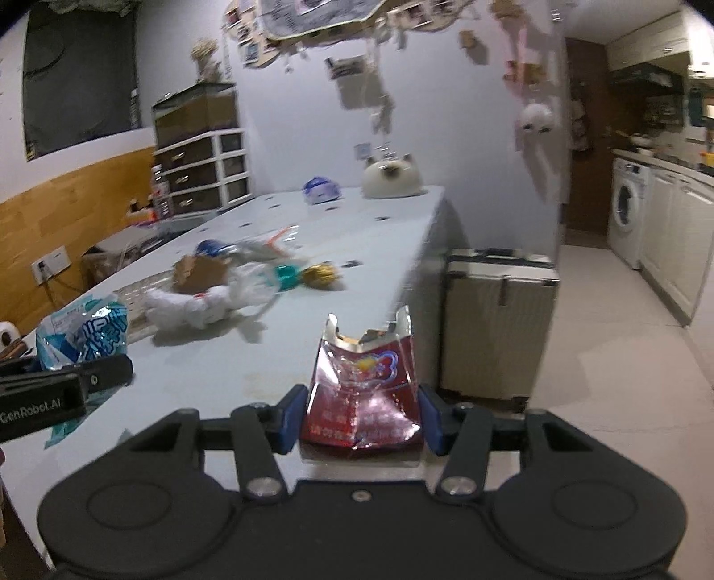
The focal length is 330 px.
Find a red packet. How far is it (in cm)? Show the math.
Position in the image: (364, 393)
Edges: (310, 386), (413, 376)
Apparent size = sqrt((413 - 310)**2 + (386 - 376)**2) = 103 px
Physical size ~ 4.3 cm
Distance from the camera = focal length * physical size / apparent size = 330 * 4.3 / 103 = 13.8 cm
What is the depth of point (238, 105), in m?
1.063
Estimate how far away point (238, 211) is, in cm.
101.4
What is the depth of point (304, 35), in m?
0.851
